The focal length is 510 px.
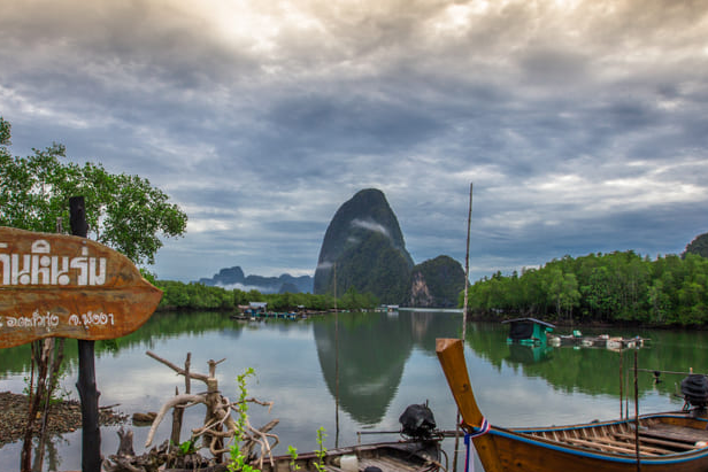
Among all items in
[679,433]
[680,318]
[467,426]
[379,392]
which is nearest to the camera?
[467,426]

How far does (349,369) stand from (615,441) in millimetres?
19419

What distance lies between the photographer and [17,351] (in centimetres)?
2936

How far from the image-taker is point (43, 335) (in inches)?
183

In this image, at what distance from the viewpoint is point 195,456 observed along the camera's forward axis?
22.1ft

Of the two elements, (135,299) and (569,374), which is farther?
(569,374)

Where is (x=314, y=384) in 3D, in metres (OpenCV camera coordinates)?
(-2.07, 7.38, 24.63)

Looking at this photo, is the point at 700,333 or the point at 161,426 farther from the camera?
the point at 700,333

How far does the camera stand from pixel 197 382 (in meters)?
29.7

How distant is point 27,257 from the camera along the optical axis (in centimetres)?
465

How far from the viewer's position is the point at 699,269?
7539 centimetres

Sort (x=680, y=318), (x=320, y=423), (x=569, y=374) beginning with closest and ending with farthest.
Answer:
(x=320, y=423) < (x=569, y=374) < (x=680, y=318)

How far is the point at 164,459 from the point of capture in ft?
22.5

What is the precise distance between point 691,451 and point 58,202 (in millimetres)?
21485

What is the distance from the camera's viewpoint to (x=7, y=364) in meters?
24.8

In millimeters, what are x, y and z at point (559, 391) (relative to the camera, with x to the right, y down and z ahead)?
(9714, 7612, 25598)

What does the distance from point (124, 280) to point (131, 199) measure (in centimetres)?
1999

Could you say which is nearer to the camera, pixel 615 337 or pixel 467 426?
pixel 467 426

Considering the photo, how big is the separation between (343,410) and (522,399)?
883cm

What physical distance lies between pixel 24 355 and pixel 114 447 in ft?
68.9

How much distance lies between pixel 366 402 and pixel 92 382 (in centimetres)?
1761

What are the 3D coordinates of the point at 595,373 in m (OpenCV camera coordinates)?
(14.04, 8.30, 31.64)

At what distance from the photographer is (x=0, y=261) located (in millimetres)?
4491
